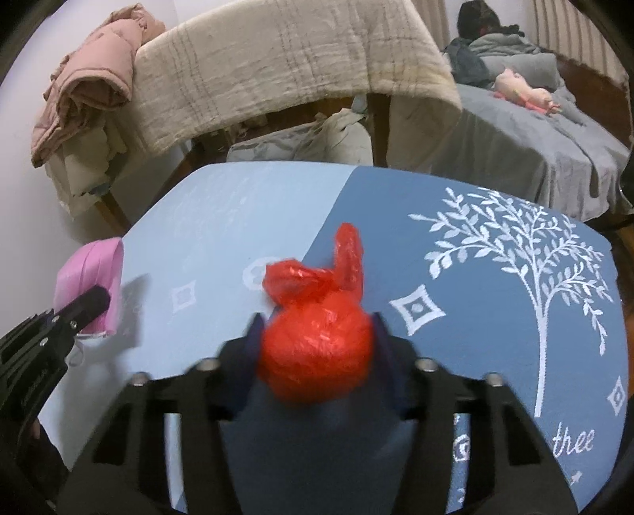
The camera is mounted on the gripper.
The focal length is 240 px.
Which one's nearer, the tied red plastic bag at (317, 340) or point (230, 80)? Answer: the tied red plastic bag at (317, 340)
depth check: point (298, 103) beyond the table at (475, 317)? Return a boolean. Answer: true
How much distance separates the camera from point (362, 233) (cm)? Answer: 17.6 cm
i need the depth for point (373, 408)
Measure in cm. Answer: 10.0 cm
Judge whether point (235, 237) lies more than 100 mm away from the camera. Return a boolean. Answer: true
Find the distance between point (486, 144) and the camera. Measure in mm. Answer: 556 mm
